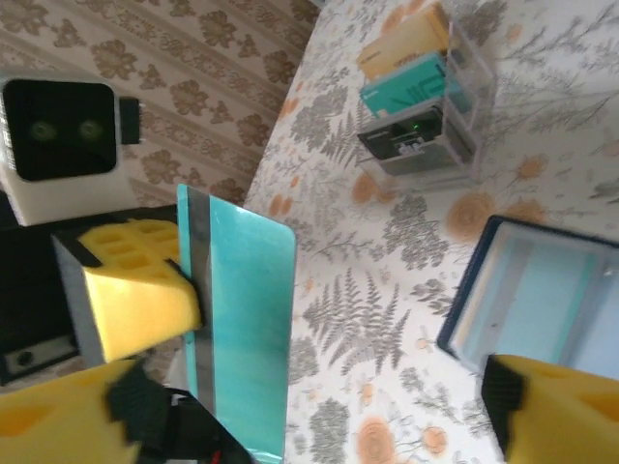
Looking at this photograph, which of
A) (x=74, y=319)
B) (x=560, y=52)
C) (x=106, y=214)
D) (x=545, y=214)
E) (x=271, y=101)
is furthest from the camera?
(x=271, y=101)

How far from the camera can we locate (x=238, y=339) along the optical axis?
0.114 m

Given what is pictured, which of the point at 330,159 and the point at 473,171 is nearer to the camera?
the point at 473,171

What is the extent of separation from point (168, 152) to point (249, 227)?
2.214 feet

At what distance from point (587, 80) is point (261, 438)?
0.290 meters

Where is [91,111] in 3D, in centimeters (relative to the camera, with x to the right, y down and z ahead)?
(-9.6, -5.2, 16.2)

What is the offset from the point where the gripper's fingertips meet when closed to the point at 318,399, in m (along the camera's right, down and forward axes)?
(0.005, 0.128, 0.272)

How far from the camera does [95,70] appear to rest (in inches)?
24.77

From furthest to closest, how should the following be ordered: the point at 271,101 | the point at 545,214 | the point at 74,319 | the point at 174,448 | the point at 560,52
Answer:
the point at 271,101
the point at 174,448
the point at 560,52
the point at 545,214
the point at 74,319

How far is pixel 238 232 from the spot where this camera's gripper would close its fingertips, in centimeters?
4.2

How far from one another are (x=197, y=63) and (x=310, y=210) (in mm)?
410

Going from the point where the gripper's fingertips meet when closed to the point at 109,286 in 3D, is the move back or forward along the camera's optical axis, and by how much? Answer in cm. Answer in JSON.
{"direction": "forward", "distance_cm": 2.9}

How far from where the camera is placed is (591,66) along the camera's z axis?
0.249 m

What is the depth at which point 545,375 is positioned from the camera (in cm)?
7.7

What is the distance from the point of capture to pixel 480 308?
24.9 cm

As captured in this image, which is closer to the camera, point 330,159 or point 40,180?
point 40,180

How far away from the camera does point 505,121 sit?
0.957 ft

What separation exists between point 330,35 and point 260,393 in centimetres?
65.7

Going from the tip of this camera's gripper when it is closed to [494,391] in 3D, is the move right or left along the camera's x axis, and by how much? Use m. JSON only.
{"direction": "right", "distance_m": 0.043}

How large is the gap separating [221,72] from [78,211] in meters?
0.634

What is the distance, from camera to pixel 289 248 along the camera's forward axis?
0.092m

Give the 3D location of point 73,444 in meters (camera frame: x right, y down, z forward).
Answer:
(-0.043, 0.038, 0.066)

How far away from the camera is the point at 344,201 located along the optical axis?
0.441 metres

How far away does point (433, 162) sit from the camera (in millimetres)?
313

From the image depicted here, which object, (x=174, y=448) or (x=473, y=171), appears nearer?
(x=473, y=171)

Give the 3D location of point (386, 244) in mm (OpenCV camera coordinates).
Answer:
(70, 12, 359)

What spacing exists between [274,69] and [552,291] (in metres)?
0.703
